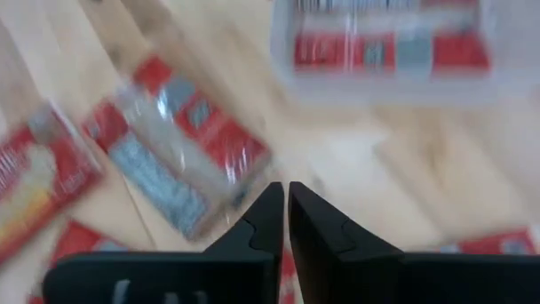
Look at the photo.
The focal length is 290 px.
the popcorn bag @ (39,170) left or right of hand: left
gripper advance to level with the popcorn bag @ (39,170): 150 mm
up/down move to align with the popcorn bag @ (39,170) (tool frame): down: 61 mm
